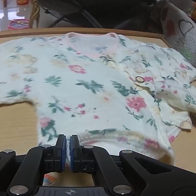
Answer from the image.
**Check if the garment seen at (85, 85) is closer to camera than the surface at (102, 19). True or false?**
True.

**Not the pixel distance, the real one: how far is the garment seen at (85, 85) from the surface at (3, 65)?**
134mm.

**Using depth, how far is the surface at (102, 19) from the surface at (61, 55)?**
515mm.

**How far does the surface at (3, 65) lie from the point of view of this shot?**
244mm.

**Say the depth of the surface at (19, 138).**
186mm.

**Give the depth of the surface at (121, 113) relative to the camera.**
231mm.

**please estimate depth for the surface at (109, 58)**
326mm.

